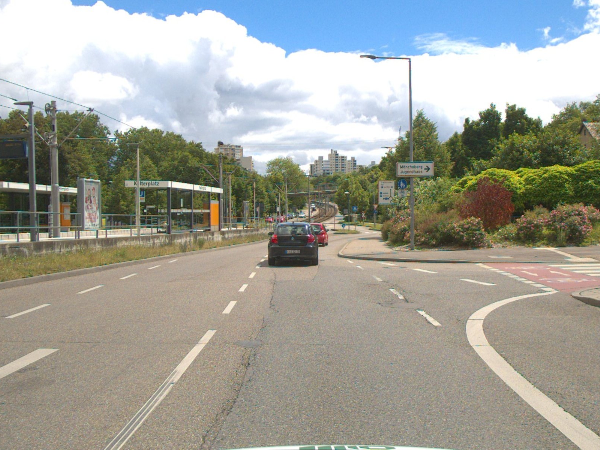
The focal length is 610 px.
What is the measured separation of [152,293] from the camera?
1290 cm

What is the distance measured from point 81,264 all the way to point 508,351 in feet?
45.8

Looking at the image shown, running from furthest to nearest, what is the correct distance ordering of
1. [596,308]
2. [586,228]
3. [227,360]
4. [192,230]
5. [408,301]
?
[192,230] → [586,228] → [408,301] → [596,308] → [227,360]

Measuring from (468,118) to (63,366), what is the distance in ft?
196

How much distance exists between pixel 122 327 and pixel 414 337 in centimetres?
418

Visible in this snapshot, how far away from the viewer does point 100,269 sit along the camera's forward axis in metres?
17.4

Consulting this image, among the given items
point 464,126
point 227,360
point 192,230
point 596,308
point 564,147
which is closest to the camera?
point 227,360

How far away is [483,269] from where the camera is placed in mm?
17822

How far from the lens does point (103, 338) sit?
7994 millimetres

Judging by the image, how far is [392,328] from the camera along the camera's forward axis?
8944mm

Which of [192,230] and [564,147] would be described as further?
[564,147]

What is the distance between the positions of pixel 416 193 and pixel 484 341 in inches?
1539

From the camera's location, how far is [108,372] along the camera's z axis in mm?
6343

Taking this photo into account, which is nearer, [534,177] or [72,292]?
[72,292]

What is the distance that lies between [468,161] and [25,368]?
57598 mm

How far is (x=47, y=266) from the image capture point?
16475 millimetres

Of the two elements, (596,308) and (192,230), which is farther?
(192,230)

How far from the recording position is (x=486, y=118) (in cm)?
6144

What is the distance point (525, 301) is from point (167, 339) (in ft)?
22.6

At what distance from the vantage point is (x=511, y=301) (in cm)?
1143

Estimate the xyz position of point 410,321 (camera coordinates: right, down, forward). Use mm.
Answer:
(1732, 1451, 9480)

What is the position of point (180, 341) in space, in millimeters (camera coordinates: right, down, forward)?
(-1563, 1453, 7980)

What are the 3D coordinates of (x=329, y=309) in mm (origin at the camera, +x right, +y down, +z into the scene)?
(530, 1431, 10752)
